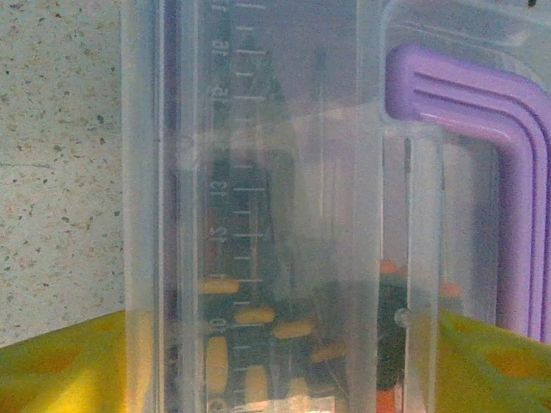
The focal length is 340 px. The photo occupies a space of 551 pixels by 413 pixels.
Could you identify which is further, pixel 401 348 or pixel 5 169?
pixel 5 169

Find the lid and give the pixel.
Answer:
[258,129]

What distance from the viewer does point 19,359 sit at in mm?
68

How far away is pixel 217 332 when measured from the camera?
0.259 feet

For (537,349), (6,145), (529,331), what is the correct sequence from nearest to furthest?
1. (537,349)
2. (529,331)
3. (6,145)

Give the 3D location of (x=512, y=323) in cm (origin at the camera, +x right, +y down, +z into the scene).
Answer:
(9.3, 4.6, 13.0)

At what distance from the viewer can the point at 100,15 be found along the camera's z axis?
0.573 ft

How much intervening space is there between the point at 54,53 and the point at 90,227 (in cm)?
9.1

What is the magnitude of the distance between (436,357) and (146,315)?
0.07m

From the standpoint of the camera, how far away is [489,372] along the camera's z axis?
63 millimetres

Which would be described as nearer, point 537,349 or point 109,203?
point 537,349

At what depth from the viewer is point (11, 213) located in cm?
16.8

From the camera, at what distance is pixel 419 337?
8.4cm

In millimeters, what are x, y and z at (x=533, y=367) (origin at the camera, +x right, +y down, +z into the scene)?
(52, 33, 67)

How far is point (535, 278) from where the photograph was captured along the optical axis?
0.432 feet

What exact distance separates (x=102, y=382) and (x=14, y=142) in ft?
0.50

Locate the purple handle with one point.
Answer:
(508,172)

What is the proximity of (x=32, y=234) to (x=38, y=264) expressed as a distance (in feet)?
0.05

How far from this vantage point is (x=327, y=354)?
0.09 m
